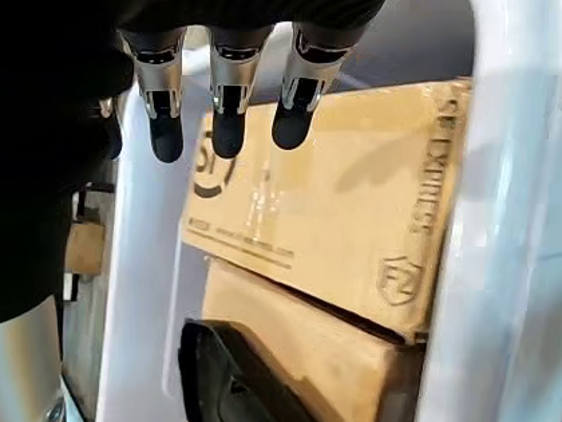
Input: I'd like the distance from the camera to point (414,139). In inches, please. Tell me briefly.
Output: Somewhere near 10.0 inches.
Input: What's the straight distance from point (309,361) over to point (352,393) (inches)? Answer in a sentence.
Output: That's roughly 1.7 inches.
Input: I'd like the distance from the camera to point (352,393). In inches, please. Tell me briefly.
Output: Around 12.7 inches.
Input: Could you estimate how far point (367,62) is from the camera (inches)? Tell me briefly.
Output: Close to 11.7 inches.
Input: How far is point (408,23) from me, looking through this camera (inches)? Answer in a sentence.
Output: It's 9.9 inches away.
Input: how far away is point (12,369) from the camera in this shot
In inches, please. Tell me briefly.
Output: Around 2.4 inches.
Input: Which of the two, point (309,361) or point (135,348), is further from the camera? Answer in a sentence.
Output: Point (135,348), it's more distant.
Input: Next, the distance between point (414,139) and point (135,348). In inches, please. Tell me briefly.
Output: roughly 16.2 inches
